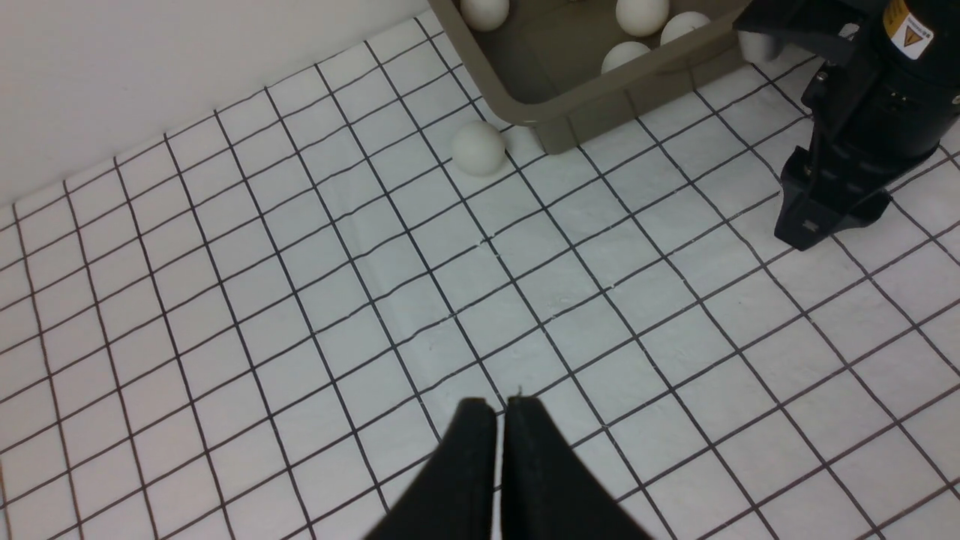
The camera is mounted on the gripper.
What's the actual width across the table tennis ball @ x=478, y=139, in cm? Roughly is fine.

4 cm

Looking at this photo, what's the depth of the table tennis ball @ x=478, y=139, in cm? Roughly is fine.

49 cm

